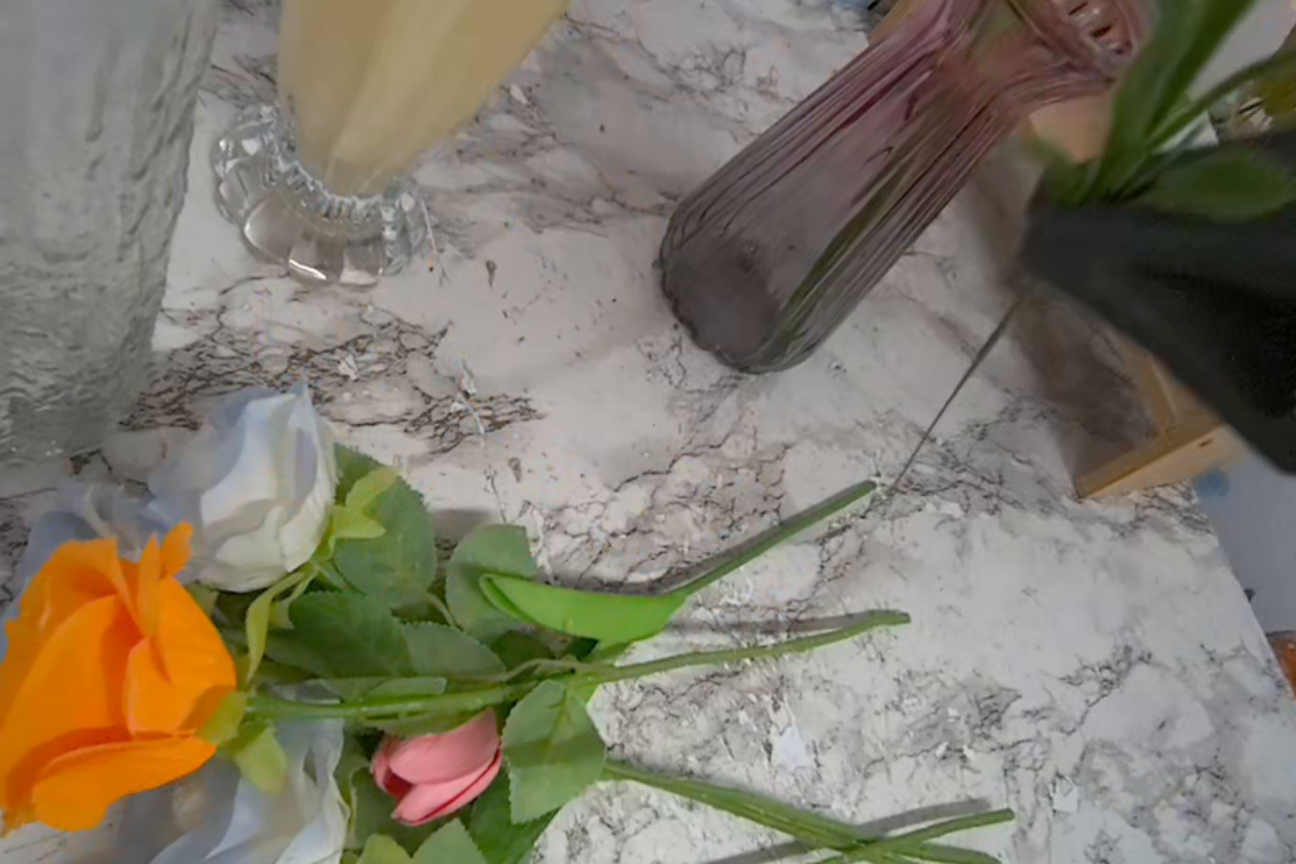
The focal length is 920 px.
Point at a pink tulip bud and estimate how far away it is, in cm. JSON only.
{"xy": [434, 773], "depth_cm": 25.8}
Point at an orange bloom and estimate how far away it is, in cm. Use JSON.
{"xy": [116, 676], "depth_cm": 17.8}
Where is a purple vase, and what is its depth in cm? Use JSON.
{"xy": [807, 216], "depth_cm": 40.0}
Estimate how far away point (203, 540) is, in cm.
23.6
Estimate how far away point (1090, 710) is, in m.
0.52
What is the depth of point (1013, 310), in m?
0.65
